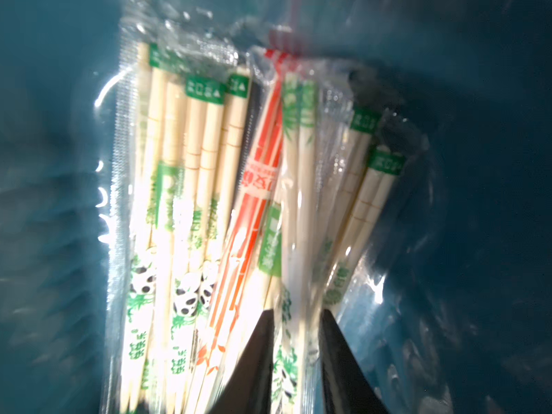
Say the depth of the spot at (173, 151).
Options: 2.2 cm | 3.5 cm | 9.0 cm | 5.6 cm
9.0 cm
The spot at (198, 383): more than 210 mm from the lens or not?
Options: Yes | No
No
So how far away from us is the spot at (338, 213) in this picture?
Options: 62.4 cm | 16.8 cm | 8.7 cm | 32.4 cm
8.7 cm
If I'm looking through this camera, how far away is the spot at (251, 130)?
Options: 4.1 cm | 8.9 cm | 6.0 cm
8.9 cm
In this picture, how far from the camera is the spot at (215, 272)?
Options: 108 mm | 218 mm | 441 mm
108 mm
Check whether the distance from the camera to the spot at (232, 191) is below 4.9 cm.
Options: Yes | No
No
